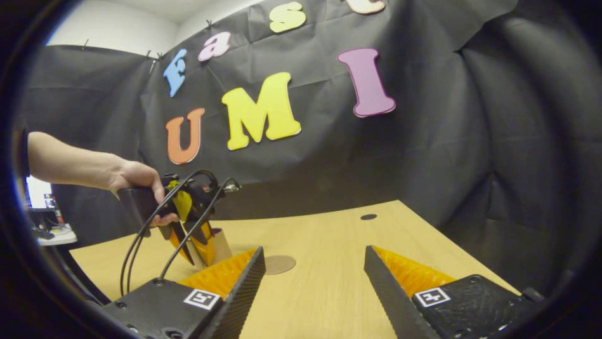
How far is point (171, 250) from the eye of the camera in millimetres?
529

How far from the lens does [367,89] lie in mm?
661

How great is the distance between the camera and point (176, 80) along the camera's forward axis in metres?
1.06

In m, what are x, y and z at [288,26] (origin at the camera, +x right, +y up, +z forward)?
(-0.079, 0.821, 0.800)

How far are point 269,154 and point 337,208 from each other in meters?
0.36

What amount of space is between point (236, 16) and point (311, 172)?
1236 millimetres

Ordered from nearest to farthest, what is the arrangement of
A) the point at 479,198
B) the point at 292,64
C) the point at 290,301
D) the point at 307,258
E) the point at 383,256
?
the point at 383,256 → the point at 290,301 → the point at 307,258 → the point at 479,198 → the point at 292,64

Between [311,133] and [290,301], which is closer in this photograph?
[290,301]

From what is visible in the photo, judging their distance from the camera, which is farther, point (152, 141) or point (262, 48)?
point (152, 141)

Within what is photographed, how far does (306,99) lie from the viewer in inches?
30.22

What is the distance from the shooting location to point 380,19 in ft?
1.98

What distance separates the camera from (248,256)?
0.14 meters

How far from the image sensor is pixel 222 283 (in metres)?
0.10

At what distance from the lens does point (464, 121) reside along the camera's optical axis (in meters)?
0.52

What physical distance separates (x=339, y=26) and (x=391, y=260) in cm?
101.2

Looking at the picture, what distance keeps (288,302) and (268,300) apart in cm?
3.6

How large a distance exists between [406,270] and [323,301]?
0.727ft

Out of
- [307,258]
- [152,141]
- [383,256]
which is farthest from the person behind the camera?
[152,141]

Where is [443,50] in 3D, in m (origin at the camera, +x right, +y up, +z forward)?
(0.547, 0.521, 0.510)

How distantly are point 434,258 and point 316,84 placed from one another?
0.76 m

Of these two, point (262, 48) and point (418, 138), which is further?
point (262, 48)

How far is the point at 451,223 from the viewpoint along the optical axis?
591 millimetres

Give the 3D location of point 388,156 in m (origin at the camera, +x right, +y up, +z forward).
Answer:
(0.314, 0.051, 0.684)
